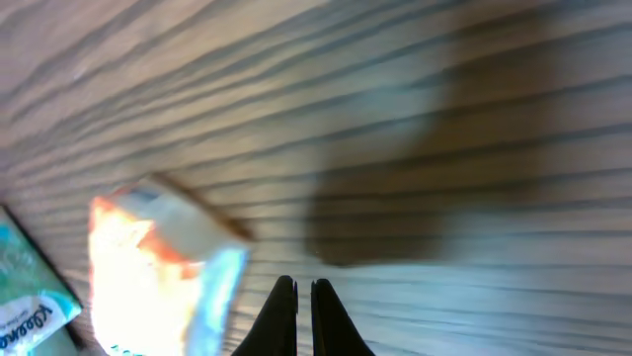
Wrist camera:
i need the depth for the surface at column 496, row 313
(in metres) 0.090 m
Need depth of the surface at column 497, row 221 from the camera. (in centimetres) 8.1 cm
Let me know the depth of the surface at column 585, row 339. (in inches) 3.3 in
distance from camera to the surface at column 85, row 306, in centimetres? 18.0 cm
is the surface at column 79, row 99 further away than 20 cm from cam no
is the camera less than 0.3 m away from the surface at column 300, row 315 yes
